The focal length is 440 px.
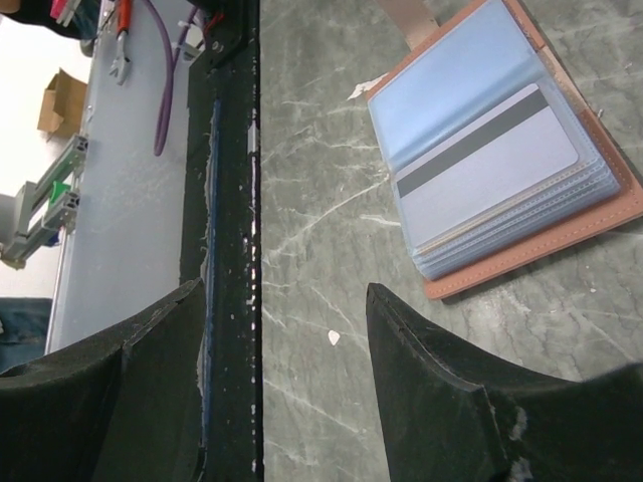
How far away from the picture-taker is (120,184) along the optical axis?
0.626m

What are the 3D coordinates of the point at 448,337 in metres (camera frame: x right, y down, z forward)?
(0.028, 0.021, 0.096)

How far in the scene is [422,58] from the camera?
0.894 feet

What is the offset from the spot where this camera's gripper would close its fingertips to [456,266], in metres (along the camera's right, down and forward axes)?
(0.081, -0.005, 0.075)

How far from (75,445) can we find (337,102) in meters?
0.307

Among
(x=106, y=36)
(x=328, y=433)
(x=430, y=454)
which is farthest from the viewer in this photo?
(x=106, y=36)

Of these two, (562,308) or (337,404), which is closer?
(562,308)

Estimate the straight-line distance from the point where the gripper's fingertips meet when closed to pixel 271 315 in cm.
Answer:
18.9

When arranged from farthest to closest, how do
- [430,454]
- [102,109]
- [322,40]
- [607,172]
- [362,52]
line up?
1. [102,109]
2. [322,40]
3. [362,52]
4. [607,172]
5. [430,454]

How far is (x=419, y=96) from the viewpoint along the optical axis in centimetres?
26.6

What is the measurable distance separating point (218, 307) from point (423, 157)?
0.741 feet

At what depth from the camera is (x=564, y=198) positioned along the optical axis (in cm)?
19.1

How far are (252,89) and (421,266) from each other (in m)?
0.280

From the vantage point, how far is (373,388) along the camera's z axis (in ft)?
0.840

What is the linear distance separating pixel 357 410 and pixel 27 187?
98.2 cm

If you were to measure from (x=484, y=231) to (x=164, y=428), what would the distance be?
165 mm

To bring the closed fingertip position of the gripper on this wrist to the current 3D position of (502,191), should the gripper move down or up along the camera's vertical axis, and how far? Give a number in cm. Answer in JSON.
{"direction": "up", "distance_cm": 4.1}

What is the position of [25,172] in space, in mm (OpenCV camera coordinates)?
(-1686, -392, 2379)

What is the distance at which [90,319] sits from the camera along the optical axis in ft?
1.924

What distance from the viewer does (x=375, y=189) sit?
0.289 metres

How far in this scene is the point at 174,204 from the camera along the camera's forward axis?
0.481 m

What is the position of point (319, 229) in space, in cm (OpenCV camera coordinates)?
(-0.2, -0.8, 31.6)

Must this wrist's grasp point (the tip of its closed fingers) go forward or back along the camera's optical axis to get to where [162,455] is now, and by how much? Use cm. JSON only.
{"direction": "back", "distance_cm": 4.6}

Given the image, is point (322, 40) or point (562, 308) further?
point (322, 40)

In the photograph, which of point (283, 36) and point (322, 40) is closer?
point (322, 40)

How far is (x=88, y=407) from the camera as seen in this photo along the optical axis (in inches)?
2.64

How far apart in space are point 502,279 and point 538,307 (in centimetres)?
2.1
